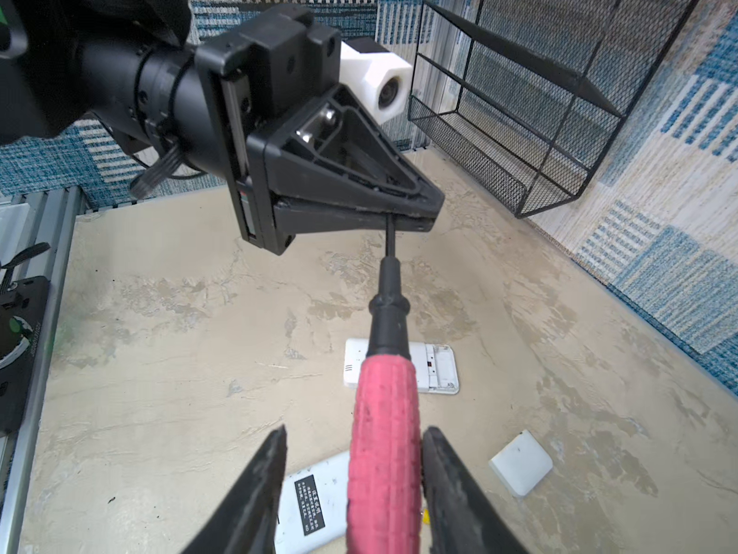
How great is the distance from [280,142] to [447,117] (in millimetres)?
674

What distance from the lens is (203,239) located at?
0.47m

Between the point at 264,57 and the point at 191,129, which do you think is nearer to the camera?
the point at 264,57

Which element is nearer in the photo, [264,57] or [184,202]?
[264,57]

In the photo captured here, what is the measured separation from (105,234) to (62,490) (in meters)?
0.34

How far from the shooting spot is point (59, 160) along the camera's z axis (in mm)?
493

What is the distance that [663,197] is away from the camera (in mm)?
436

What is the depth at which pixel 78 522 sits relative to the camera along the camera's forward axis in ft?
0.81

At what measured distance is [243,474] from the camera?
74 mm

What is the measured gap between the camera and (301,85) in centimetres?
14.3

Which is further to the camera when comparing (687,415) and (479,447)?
(687,415)

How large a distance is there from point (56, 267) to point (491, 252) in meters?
0.64

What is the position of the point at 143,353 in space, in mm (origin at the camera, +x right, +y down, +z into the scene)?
(-259, 82, 347)

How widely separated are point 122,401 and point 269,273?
8.35 inches

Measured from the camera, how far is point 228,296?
409 mm

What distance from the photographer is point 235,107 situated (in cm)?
12.4

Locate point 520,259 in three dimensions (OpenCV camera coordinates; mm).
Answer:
(244, -27, 517)

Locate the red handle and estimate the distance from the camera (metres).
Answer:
[384,460], 0.081 metres
